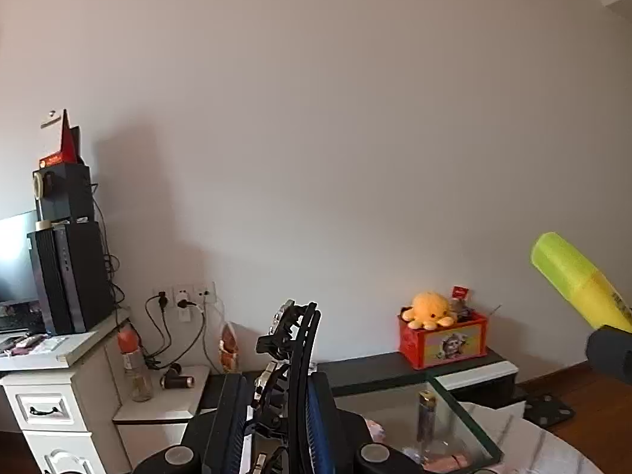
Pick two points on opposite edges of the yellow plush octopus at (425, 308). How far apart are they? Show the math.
Real size ≈ 14.3 cm
Edges: (422, 292), (431, 330)
Size in the image = √((431 − 422)² + (330 − 292)²) = 39 px
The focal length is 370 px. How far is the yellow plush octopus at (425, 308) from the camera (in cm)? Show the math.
Depth = focal length × real size ÷ size in the image = 370 × 14.3 ÷ 39 = 135.7 cm
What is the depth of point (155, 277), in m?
1.431
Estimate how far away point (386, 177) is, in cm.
137.8
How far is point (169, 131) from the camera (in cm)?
132.8
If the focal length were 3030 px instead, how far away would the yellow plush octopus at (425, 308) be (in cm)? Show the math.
Depth = focal length × real size ÷ size in the image = 3030 × 14.3 ÷ 39 = 1111.0 cm
